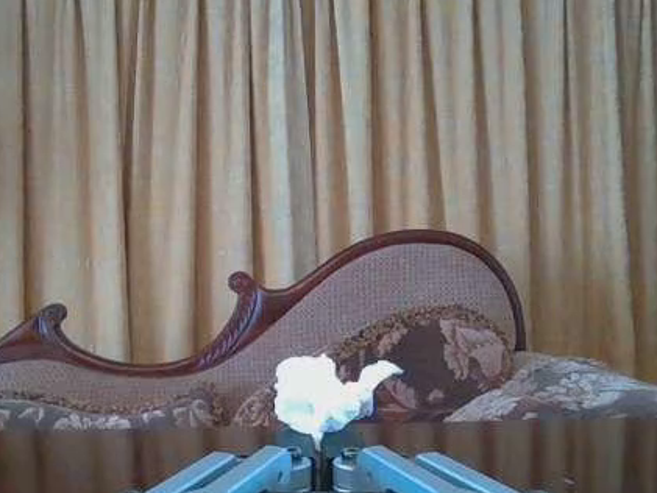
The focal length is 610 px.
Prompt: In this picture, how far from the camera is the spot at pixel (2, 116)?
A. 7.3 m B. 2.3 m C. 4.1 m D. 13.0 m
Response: B

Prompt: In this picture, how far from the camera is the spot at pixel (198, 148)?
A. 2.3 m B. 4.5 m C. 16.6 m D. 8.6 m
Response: A

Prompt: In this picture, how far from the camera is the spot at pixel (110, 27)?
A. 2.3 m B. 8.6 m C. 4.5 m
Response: A

